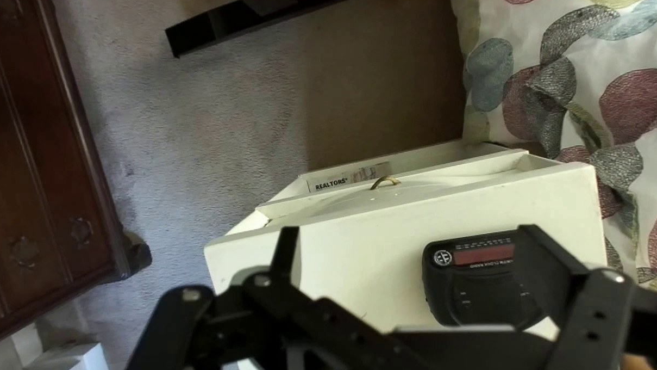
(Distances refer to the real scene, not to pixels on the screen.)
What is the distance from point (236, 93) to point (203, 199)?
336 mm

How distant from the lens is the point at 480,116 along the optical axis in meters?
0.83

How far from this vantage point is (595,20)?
630mm

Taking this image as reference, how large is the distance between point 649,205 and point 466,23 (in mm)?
491

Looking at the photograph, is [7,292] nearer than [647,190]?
No

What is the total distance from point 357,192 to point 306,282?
19.3 centimetres

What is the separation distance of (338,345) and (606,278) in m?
0.08

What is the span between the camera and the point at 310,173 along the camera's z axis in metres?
1.04

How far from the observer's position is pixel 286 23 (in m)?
1.10

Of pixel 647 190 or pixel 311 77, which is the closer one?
pixel 647 190

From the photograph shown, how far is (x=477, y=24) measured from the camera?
77.7 centimetres

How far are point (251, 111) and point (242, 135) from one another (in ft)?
0.24

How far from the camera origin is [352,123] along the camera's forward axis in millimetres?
1120

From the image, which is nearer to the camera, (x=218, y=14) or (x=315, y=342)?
(x=315, y=342)

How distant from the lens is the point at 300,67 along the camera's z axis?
3.668ft

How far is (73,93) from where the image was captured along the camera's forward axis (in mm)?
1112

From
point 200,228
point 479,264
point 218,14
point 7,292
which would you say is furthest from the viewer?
point 200,228

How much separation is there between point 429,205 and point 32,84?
3.484ft

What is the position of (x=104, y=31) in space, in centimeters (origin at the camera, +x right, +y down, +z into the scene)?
(-65.2, -44.6, 117.9)

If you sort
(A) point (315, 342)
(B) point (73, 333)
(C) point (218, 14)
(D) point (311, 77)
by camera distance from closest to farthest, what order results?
(A) point (315, 342), (C) point (218, 14), (D) point (311, 77), (B) point (73, 333)

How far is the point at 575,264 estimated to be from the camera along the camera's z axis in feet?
0.41

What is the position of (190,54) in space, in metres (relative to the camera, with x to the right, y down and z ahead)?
(-0.395, -0.373, 1.155)

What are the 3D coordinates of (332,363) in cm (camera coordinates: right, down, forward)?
(0.1, 3.7, 8.2)
